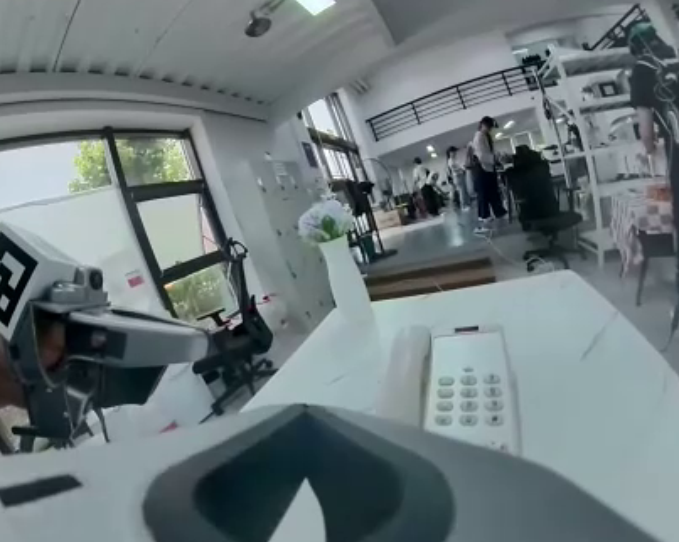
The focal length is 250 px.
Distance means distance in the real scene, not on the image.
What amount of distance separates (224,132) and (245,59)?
33.11 inches

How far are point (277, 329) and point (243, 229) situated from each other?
1107mm

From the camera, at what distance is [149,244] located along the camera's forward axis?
1920mm

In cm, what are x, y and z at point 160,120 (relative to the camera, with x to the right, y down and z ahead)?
(-174.9, -154.8, 200.7)

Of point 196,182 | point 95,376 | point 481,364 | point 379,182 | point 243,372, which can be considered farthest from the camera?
point 379,182

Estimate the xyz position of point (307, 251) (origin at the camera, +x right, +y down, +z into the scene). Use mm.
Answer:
(-355, -218, 2814)

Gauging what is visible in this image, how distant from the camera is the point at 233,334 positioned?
1770 mm

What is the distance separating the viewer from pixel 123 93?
1483mm

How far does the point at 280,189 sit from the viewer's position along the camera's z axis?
2.584m

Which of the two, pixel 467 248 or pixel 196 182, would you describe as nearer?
pixel 196 182

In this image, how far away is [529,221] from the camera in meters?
2.258

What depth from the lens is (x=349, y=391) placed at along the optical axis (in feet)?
1.390

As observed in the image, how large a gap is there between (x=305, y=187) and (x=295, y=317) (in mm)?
1566

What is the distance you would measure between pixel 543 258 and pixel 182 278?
146.60 inches

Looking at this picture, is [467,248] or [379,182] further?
[379,182]

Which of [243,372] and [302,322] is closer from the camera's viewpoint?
[243,372]

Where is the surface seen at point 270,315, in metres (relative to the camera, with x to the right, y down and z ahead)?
(-0.680, 0.441, 2.430)

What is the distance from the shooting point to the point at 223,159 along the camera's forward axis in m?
2.526

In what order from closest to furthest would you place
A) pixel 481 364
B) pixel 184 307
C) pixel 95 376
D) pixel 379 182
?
1. pixel 95 376
2. pixel 481 364
3. pixel 184 307
4. pixel 379 182

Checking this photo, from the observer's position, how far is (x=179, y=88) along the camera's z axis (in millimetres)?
1980

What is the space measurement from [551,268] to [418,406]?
272.4 cm

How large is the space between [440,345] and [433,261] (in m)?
2.642

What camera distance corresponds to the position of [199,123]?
7.694ft
